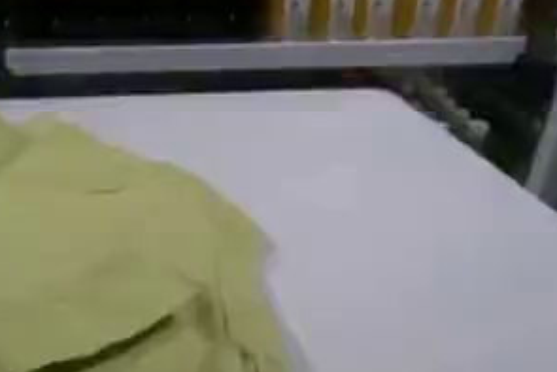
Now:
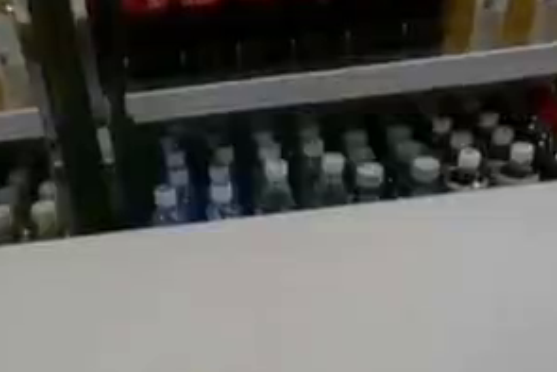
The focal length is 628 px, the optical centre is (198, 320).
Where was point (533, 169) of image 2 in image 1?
hidden
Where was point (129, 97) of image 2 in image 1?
[9, 51]
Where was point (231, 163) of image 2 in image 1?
hidden
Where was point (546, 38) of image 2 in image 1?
[339, 38]
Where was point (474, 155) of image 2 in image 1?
hidden
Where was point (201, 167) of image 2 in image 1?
hidden
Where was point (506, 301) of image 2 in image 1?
[200, 139]
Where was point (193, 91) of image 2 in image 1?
[61, 51]
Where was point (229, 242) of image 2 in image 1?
[42, 109]
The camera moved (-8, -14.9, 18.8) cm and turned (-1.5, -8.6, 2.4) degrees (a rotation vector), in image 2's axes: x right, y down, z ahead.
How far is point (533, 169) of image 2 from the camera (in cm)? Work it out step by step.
Same point in image 1: hidden, so can't triangulate
Depth ≈ 91.1 cm
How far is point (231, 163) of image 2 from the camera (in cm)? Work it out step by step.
Same point in image 1: hidden, so can't triangulate
Depth ≈ 99.6 cm
